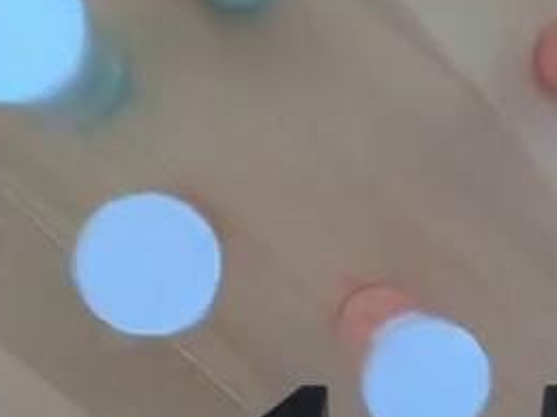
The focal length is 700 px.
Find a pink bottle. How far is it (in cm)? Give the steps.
Pixel: (425, 375)
Opposite edges: (360, 388), (469, 333)
Apparent size = √((469 - 360)² + (388 - 333)²) = 122 px
Physical size ≈ 2.5 cm
Depth = focal length × physical size / apparent size = 700 × 2.5 / 122 = 14.3 cm
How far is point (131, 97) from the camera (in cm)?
17.9
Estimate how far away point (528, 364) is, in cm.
21.2
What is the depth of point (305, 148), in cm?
18.9
